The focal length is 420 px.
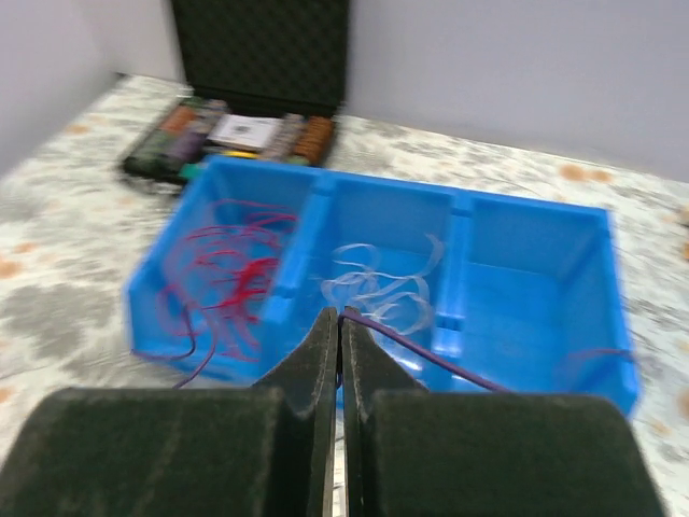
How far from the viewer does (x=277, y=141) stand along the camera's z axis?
0.636 m

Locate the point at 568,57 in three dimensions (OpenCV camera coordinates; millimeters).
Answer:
(305, -280, 570)

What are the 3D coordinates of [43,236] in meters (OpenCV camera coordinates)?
(-0.430, -0.038, 0.598)

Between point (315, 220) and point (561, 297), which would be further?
point (561, 297)

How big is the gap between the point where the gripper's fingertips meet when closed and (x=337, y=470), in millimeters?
70

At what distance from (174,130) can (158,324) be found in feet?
1.185

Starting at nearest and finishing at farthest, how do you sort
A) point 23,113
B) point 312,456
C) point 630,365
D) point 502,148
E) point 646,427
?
point 312,456 → point 630,365 → point 646,427 → point 502,148 → point 23,113

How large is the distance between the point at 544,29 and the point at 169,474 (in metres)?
0.677

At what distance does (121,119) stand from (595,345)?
81.7cm

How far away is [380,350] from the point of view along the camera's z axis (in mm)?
101

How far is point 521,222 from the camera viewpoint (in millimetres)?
467

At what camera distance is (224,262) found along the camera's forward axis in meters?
0.545

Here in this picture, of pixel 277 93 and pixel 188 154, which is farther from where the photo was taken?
pixel 277 93

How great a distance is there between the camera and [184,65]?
2.355 feet

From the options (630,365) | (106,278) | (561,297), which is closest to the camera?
(630,365)

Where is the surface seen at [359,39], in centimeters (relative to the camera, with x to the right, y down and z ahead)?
(2.2, -34.6, 65.0)

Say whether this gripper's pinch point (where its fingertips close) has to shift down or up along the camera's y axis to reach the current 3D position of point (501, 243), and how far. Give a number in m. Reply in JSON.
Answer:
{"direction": "up", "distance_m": 0.042}

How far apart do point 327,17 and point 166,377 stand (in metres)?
0.527

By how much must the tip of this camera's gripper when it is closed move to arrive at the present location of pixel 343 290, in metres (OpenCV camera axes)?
(0.000, 0.014, 0.369)

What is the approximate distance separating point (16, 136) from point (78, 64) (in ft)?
0.612

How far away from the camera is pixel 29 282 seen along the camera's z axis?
55.0 centimetres

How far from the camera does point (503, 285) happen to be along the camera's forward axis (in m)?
0.517

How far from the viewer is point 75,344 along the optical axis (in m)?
0.493

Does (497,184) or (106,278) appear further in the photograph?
(497,184)

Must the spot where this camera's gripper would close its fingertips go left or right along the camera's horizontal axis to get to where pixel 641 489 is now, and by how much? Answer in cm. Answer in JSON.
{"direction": "right", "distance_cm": 2.2}

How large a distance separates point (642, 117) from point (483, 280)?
346 mm

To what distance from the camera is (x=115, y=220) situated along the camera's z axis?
61.1cm
